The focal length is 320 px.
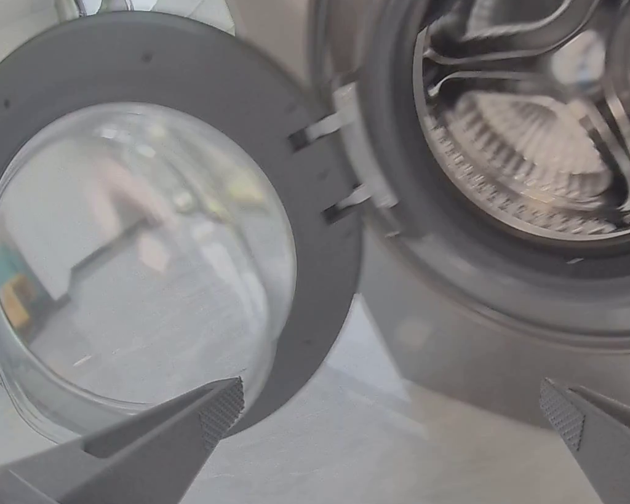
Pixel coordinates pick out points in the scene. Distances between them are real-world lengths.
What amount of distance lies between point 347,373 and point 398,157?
54.3 centimetres

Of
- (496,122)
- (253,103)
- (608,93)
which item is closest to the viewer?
(253,103)

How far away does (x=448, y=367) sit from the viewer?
1.423 ft

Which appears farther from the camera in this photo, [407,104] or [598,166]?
[598,166]

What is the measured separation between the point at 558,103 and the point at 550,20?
4.89 inches

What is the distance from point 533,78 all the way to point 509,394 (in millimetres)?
466

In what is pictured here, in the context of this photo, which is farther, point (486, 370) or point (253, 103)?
point (486, 370)

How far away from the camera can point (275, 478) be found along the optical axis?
549 millimetres

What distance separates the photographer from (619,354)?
8.42 inches

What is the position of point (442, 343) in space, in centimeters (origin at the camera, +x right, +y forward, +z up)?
(16.8, 40.2, -12.6)

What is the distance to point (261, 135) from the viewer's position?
261 millimetres

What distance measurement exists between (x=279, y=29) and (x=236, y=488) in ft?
2.45

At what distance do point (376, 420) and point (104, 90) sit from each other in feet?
2.04

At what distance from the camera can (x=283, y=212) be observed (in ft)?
0.95

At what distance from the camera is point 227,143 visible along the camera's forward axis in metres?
0.26

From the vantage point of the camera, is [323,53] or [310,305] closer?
[323,53]

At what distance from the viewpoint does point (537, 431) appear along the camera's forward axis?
1.267 feet

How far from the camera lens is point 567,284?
0.23 meters

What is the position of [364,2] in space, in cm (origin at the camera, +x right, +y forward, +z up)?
(3.0, 20.3, 19.3)

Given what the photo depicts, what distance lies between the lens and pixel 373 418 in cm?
56.8

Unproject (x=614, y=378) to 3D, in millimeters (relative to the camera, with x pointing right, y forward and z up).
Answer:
(302, 231, -144)

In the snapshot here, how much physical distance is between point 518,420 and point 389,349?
0.24 metres

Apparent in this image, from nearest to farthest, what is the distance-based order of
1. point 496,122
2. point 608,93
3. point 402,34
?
point 402,34 < point 608,93 < point 496,122
